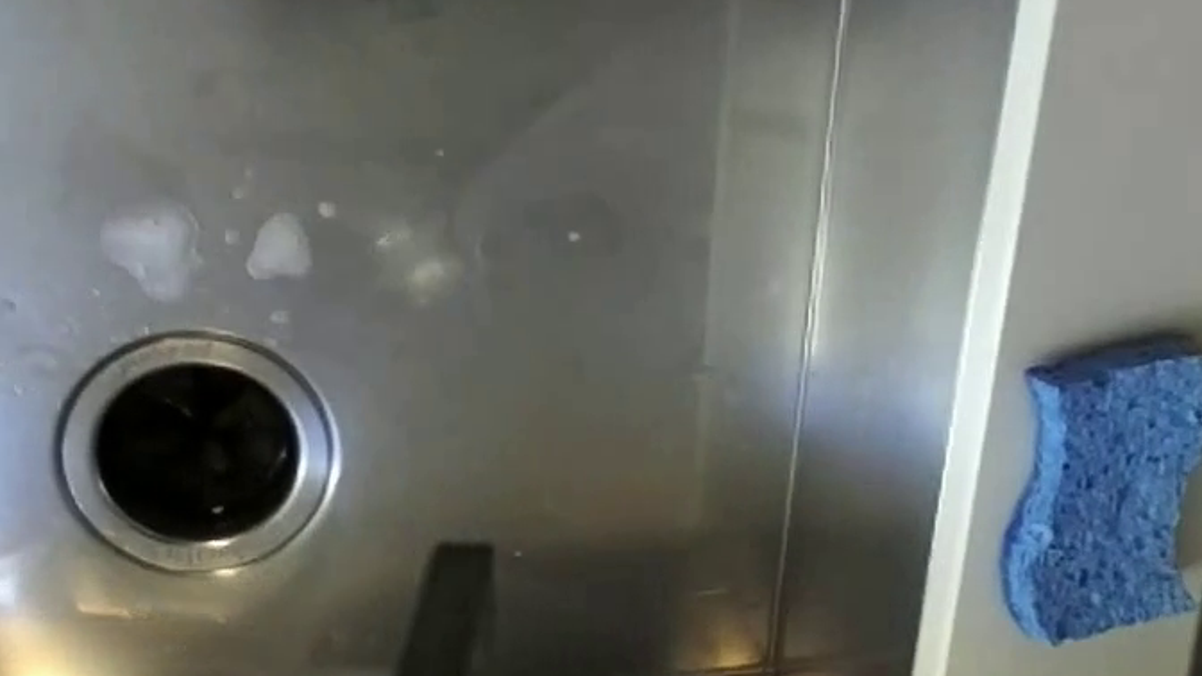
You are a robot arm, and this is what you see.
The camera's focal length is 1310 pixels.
### Tell me if the blue sponge would slide into a 3 centimetres opening without touching the sides. (yes/no)
No

### Which one is more distant from the lens: the blue sponge or the sink?
The sink

### Longest side of the blue sponge — how long?
10.8 centimetres

